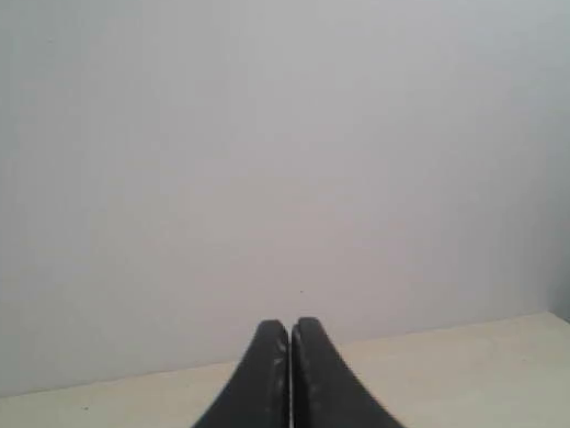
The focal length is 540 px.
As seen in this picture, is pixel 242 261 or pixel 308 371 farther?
pixel 242 261

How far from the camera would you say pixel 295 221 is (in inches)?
26.65

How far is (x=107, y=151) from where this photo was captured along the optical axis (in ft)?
2.047

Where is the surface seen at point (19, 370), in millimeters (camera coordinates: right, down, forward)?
(-327, 192, 671)

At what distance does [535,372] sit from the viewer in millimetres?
629

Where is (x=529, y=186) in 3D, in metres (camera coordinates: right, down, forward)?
(0.315, -0.036, 0.703)

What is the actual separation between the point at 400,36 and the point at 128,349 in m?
0.502

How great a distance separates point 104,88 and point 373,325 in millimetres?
451

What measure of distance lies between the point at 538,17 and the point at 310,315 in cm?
45.5

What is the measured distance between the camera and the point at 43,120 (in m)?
0.601

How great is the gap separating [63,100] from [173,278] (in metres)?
0.243

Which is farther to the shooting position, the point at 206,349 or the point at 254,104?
the point at 206,349

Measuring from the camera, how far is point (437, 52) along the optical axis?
63.0 centimetres

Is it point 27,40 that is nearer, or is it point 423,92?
point 27,40

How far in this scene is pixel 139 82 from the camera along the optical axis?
1.958 feet

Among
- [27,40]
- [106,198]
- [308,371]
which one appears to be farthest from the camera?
[106,198]

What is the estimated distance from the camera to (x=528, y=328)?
739 mm

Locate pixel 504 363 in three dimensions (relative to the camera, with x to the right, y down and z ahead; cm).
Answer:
(26.2, 17.8, 65.3)

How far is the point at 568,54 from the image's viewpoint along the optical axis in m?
0.654

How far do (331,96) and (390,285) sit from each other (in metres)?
0.264

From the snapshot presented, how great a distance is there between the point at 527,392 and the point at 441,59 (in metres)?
0.382

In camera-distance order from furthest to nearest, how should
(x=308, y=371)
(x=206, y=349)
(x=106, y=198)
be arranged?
(x=206, y=349), (x=106, y=198), (x=308, y=371)

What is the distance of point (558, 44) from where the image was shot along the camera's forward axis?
649mm
